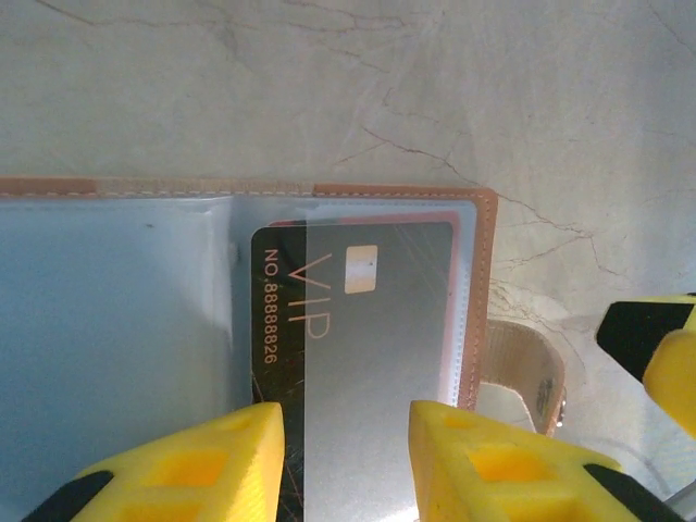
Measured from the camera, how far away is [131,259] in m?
0.078

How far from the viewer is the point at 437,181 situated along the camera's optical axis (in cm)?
11.7

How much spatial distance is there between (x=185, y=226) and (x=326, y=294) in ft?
0.108

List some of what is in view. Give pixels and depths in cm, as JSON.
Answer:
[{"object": "black VIP card", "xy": [270, 315], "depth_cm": 8.9}, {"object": "grey credit card", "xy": [370, 359], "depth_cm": 10.5}]

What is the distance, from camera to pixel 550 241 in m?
0.146

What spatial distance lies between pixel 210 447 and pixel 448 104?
9.8 cm

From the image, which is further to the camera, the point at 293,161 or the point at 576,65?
the point at 576,65

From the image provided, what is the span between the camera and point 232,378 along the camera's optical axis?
3.55 inches

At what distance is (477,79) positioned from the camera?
11.7 cm

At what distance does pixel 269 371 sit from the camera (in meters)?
0.091

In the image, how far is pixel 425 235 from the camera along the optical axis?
0.105 meters

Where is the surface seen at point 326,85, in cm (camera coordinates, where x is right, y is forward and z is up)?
(-0.3, 9.6, 4.0)

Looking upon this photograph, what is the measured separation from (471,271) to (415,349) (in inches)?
1.08

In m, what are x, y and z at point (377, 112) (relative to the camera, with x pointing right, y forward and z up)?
(0.009, 0.104, 0.036)

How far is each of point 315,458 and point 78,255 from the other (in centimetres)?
6.9

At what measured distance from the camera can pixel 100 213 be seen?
2.97 inches

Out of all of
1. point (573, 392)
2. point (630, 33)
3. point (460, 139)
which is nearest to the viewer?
point (460, 139)

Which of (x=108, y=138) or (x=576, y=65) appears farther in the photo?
(x=576, y=65)
